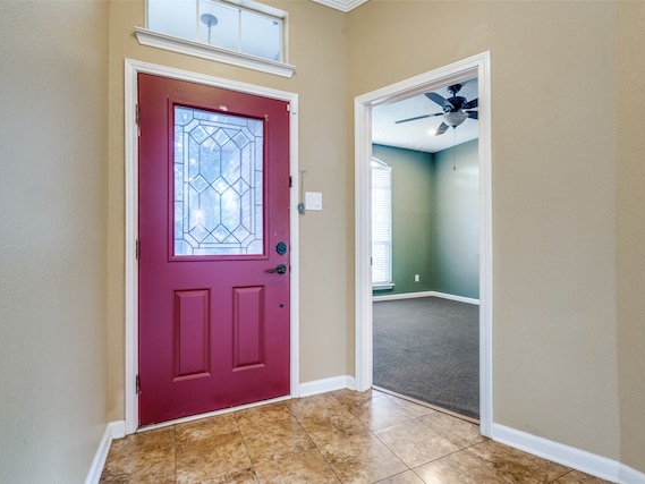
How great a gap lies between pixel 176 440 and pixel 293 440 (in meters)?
0.64

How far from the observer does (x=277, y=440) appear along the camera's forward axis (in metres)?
1.93

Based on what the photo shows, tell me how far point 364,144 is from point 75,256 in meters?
1.92

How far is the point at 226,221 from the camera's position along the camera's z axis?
2.24 meters

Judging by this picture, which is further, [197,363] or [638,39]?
[197,363]

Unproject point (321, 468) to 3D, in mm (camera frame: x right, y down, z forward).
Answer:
(-5, 1085, 1690)

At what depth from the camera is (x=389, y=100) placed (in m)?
2.46

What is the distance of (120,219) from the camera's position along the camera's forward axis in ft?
6.47

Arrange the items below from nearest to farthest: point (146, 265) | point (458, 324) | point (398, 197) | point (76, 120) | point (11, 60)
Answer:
point (11, 60) → point (76, 120) → point (146, 265) → point (458, 324) → point (398, 197)

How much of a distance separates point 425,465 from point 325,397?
891mm

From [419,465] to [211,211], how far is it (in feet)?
5.89

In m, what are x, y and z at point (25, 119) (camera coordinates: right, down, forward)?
(-0.75, -0.31, 0.89)

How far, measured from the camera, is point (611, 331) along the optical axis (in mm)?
1601

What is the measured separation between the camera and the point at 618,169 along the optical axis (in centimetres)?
158

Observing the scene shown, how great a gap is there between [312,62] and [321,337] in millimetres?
1982

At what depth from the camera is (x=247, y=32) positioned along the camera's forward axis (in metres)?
2.38

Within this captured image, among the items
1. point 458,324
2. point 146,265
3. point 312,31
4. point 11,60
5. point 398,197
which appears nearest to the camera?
point 11,60

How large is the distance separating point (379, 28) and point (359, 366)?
242cm

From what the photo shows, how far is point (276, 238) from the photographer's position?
239 cm

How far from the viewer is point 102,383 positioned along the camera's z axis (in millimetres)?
1809

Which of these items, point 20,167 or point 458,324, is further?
point 458,324

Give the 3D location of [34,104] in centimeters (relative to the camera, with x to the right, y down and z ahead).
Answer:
(-77, -37, 95)

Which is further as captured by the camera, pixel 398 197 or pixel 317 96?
pixel 398 197
